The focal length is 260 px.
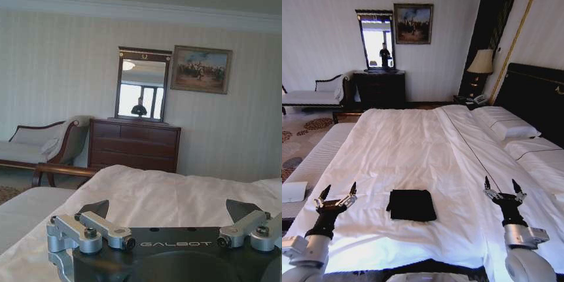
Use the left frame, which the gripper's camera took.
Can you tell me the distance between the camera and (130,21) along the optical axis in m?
3.590

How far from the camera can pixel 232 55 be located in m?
3.525

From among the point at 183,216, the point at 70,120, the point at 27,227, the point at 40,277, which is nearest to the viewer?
the point at 40,277

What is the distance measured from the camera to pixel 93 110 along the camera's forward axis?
3.761m

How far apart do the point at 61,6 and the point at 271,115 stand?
330.5 cm

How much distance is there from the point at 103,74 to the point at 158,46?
859mm

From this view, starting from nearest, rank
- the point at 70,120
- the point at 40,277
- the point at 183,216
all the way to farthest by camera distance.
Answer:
the point at 40,277 → the point at 183,216 → the point at 70,120

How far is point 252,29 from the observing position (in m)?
3.474

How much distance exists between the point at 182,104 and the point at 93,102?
1.280m

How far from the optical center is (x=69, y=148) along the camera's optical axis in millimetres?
3222

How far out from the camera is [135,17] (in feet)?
11.753

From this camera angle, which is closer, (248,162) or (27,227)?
(27,227)

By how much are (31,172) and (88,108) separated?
1180 mm

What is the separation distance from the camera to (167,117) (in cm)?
368.8

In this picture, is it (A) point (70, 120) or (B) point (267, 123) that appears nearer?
(A) point (70, 120)

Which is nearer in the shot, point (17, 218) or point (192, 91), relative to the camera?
point (17, 218)

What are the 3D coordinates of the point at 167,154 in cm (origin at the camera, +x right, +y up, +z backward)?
(34.7, -16.7, -328.3)

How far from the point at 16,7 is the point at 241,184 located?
12.467ft

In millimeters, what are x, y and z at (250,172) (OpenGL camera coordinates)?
(1585, -455, -3648)

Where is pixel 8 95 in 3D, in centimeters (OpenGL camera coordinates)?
(-191.9, 66.3, -384.3)

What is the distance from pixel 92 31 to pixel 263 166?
3.082 meters

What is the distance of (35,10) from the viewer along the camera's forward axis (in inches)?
145.11

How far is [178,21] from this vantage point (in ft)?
11.611
